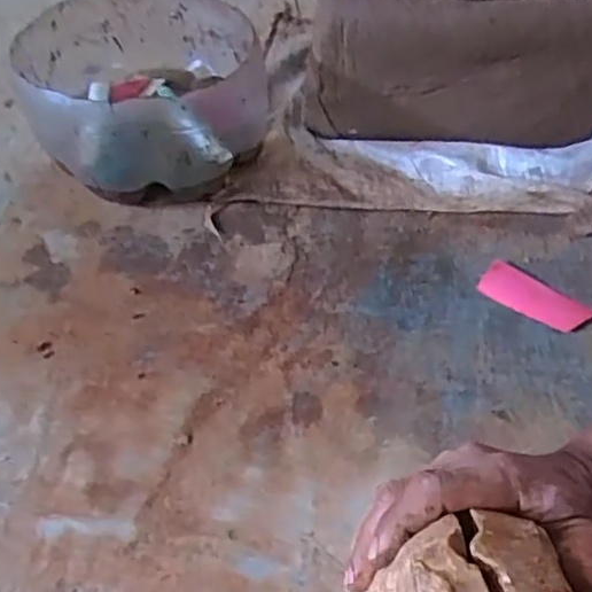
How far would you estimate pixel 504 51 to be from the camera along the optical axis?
736mm

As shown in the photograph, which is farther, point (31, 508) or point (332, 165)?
point (332, 165)

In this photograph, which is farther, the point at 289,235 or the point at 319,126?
the point at 319,126

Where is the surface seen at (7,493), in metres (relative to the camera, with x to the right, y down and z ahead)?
(-0.218, 0.152, 0.559)

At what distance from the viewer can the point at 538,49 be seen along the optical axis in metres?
0.733

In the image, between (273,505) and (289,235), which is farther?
(289,235)

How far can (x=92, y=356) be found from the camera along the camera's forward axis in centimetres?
64.9

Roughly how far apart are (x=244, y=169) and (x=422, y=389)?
32.9 centimetres

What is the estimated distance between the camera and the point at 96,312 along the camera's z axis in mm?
690

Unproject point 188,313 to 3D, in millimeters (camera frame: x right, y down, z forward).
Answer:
(-97, 18, 679)

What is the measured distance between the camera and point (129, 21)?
875 millimetres

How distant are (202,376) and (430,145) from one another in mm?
370

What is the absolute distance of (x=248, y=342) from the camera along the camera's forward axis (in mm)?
654

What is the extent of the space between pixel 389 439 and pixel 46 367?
11.99 inches

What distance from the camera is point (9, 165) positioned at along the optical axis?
0.846 meters

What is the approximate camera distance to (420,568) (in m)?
0.291

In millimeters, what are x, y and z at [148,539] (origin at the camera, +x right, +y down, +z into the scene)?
(-109, 181, 529)

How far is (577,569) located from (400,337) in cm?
36.2

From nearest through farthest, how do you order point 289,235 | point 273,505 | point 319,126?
point 273,505
point 289,235
point 319,126

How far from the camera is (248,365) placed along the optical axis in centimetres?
63.6

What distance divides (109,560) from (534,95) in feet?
2.019

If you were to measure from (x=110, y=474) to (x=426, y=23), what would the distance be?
0.509 m

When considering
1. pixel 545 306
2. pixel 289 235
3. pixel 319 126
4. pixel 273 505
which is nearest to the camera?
pixel 273 505
